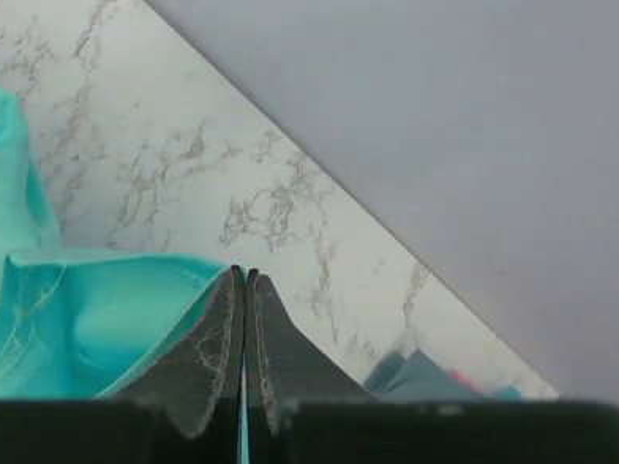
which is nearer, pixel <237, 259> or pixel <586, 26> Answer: pixel <586, 26>
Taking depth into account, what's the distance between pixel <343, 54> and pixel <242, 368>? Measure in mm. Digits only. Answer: 458
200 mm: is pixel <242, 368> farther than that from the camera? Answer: Nope.
